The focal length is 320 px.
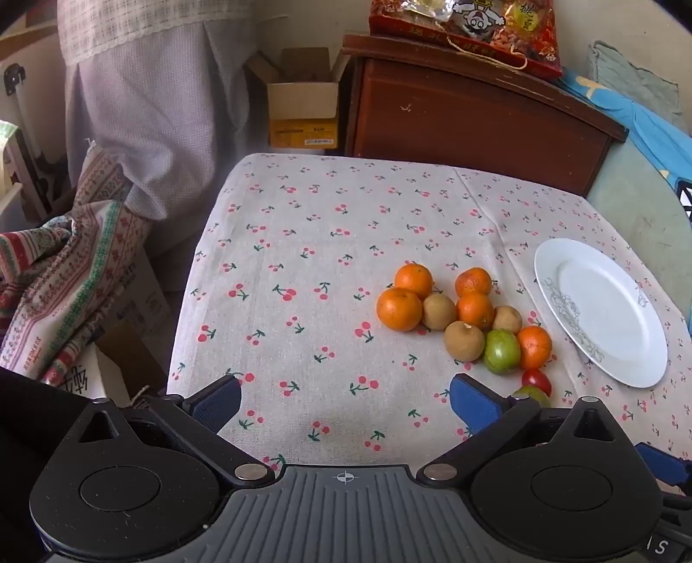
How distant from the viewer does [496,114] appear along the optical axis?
372 millimetres

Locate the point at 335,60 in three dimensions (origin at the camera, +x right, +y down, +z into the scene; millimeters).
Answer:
(-28, -586, 636)

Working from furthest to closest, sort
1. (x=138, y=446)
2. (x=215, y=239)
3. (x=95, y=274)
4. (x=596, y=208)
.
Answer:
(x=596, y=208), (x=95, y=274), (x=215, y=239), (x=138, y=446)

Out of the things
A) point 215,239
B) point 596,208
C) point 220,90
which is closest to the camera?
point 215,239

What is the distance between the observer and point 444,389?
0.201m

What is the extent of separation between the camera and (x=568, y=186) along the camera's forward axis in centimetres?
44.9

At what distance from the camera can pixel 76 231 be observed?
28.6cm

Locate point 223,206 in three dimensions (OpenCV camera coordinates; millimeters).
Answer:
(-126, -95, 303)

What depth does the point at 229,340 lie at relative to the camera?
0.206m

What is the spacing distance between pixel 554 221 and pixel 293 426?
41.5 cm

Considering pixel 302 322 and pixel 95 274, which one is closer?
pixel 302 322

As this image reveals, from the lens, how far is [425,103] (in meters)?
0.371

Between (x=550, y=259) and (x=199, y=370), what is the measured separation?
341mm

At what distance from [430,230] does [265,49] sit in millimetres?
679

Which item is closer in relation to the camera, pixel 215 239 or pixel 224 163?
pixel 215 239

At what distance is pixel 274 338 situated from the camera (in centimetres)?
21.3

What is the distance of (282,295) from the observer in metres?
0.238

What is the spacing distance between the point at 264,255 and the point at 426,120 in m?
0.305

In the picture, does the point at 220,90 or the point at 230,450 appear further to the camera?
the point at 220,90

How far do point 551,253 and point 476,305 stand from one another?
163 mm

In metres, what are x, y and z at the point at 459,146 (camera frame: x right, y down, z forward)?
(0.164, -0.224, 0.414)

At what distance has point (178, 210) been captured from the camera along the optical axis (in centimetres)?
42.5
